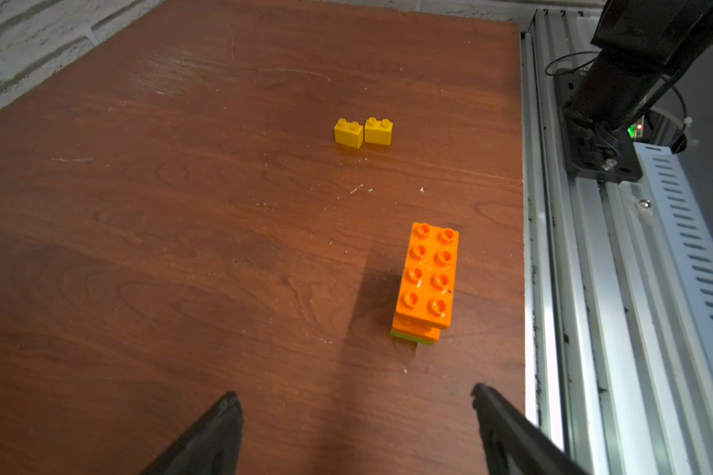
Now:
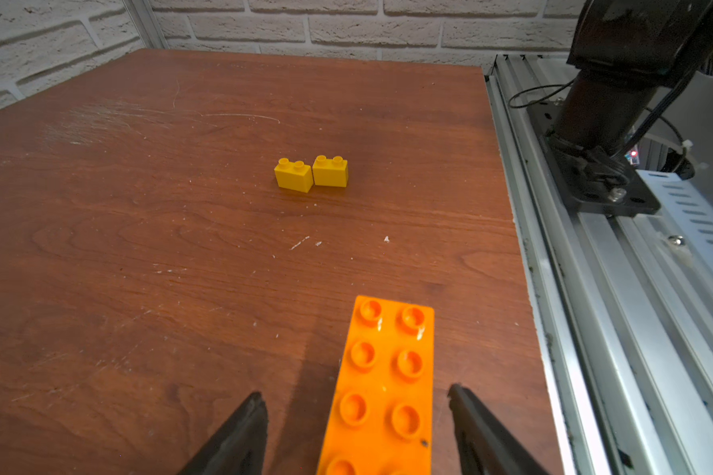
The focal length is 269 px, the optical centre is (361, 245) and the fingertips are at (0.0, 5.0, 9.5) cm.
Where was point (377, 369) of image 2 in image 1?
[426, 259]
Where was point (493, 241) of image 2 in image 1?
[504, 196]
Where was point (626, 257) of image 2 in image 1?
[603, 214]
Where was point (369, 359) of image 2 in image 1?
[422, 253]
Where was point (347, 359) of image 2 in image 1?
[410, 253]
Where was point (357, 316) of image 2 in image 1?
[415, 232]
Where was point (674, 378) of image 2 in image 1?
[610, 295]
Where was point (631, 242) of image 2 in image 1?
[611, 203]
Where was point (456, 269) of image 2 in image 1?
[472, 215]
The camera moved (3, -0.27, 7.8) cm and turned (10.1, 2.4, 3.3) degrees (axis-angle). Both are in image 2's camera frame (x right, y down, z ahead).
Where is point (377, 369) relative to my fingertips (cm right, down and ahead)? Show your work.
In image 1: (426, 259)
Lens distortion: small, but non-square pixels can throw off triangulation
Depth: about 9.8 cm
Right of the camera: about 0.6 cm
Down from the camera: about 4.2 cm
From the fingertips = (right, down, depth) - fingertips = (0.6, 4.2, 9.8) - (0.0, 5.0, 9.5) = (0.6, -0.8, 0.3) cm
Between the fingers? maybe
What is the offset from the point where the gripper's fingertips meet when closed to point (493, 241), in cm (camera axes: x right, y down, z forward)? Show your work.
In image 1: (504, 196)
Lens distortion: small
With the camera's turn undone = (504, 196) rotated by (-10.1, -2.4, -3.3) degrees = (486, 237)
Disparity in x = 486 - 493 = -7 px, too small to triangulate
Depth: about 21.5 cm
Right of the camera = (x - centre x) * depth / focal length = (493 - 361) * 21.5 / 269 = 10.6 cm
Down from the camera = (y - centre y) * depth / focal length = (241 - 245) * 21.5 / 269 = -0.3 cm
From the fingertips = (right, down, depth) - fingertips = (10.6, -0.3, 21.5) - (0.0, 5.0, 9.5) = (10.6, -5.3, 12.0) cm
Between the fingers? no
